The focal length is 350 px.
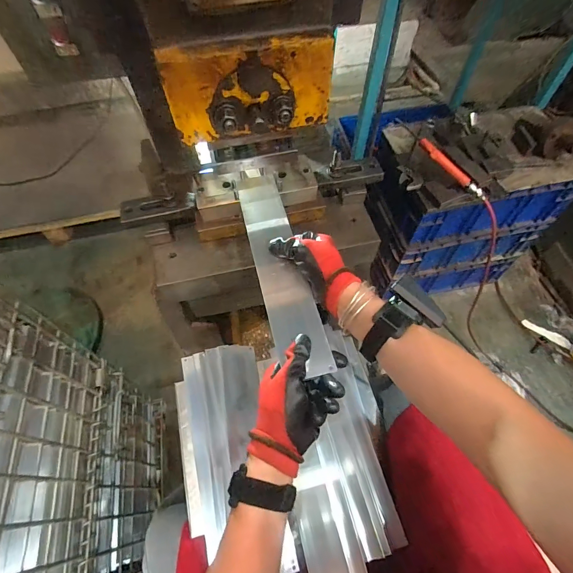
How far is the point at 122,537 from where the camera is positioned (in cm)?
65.9

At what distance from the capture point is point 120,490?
683 millimetres

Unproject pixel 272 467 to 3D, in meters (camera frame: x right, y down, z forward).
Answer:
(-0.013, 0.172, 0.329)

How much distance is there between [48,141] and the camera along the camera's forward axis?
4.731 feet

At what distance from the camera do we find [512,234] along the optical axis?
105.5 cm

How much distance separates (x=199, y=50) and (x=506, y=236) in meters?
1.062

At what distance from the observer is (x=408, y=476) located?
461 millimetres

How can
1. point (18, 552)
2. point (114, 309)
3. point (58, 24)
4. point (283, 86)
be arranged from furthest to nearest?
point (114, 309), point (58, 24), point (18, 552), point (283, 86)

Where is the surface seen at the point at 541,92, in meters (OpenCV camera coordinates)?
(0.812, -0.617, 1.099)

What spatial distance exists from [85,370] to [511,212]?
1.114 meters

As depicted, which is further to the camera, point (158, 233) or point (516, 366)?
point (516, 366)

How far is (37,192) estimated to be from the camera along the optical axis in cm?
130.8

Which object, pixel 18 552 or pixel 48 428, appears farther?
pixel 48 428

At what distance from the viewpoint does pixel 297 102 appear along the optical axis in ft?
1.223

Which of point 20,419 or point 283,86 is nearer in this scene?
point 283,86

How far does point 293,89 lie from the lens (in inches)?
14.22

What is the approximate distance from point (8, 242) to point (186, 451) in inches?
49.32

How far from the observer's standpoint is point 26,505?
0.431 meters

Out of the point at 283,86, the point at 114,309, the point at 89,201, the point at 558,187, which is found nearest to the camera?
the point at 283,86

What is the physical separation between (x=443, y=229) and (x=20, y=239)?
1.494 meters

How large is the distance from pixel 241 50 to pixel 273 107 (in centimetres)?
6.3

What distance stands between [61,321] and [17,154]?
78.8cm

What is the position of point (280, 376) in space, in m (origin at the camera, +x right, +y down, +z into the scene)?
(-0.006, 0.094, 0.358)
